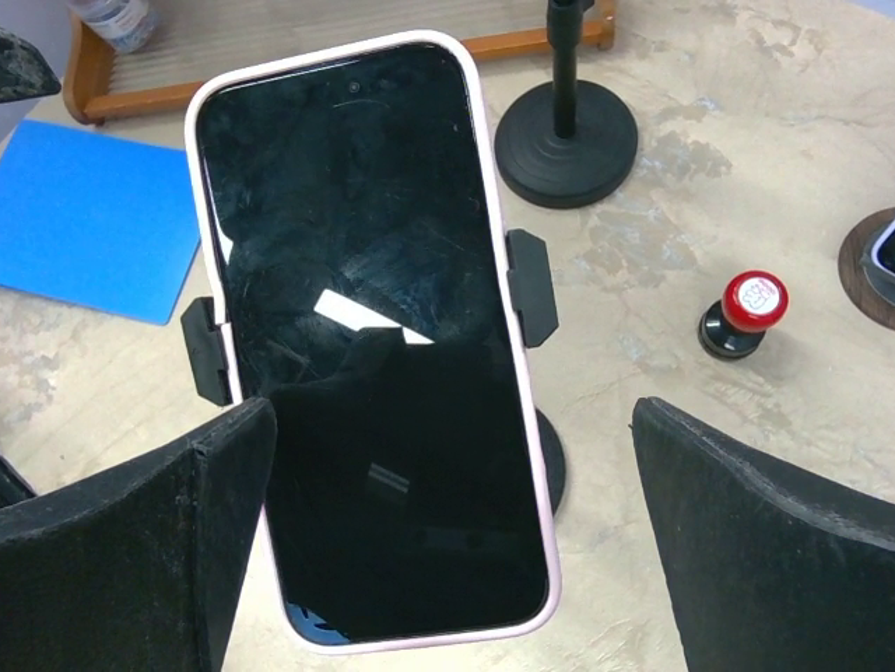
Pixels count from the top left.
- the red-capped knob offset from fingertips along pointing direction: 16 cm
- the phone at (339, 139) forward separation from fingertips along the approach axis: 5 cm
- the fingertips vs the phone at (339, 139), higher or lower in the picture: lower
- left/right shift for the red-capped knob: right by 17 cm
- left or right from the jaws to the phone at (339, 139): left
